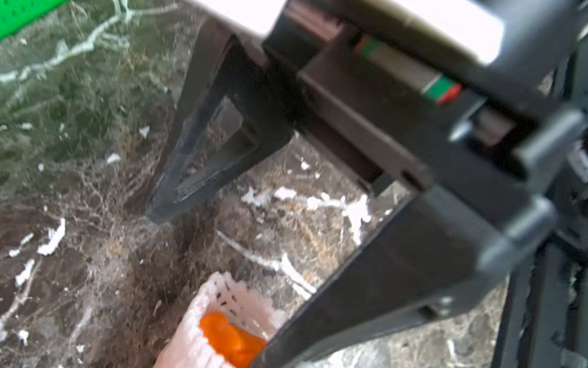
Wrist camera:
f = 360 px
Of the two, the spot at <113, 201> and the spot at <130, 49>, the farther is the spot at <130, 49>.
Seen from the camera, of the spot at <529, 12> and the spot at <108, 132> the further one is the spot at <108, 132>.
In this image, the depth of the spot at <375, 121> is roughly 9.7 cm.
The vector from the spot at <130, 49> to the spot at <529, 12> has a length of 23.5 cm.
Between the spot at <113, 201> and the spot at <375, 121>, the distance is 15.8 cm.
The range from the camera to the spot at <210, 360> is 11.3 cm.
